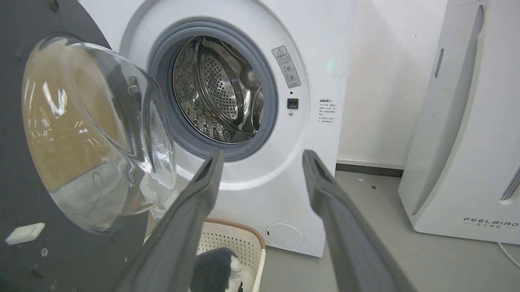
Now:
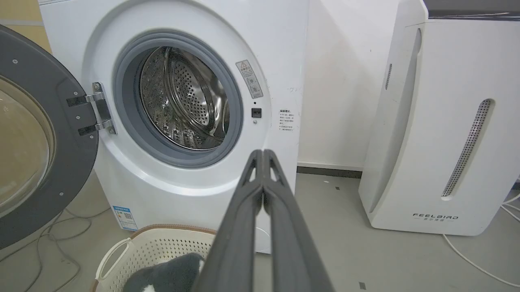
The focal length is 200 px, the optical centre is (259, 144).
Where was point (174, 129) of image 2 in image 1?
[204, 123]
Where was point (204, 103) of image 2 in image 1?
[233, 96]
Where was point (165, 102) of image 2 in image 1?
[196, 96]
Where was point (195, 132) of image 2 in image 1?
[224, 126]
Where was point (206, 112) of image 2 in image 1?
[235, 105]
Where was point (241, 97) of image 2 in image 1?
[276, 86]
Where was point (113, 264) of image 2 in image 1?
hidden
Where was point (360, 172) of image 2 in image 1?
[400, 171]
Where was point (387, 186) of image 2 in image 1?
[435, 186]
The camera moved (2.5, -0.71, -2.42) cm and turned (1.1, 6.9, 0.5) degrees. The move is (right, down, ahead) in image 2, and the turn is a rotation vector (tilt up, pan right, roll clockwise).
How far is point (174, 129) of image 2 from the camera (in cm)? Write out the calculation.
Match in image 1: (204, 123)
Lens distortion: small
Without the rotation = (204, 123) rotated by (-1.1, -6.9, -0.5) degrees = (177, 127)
Disparity in x = 177 - 174 = 3 px, too small to triangulate
Estimated depth ≈ 81.0 cm
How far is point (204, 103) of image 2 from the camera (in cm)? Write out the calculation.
Match in image 1: (233, 96)
Lens distortion: small
Without the rotation = (233, 96) rotated by (-1.1, -6.9, -0.5) degrees = (208, 99)
Disparity in x = 208 - 204 = 4 px, too small to triangulate
Estimated depth ≈ 85.5 cm
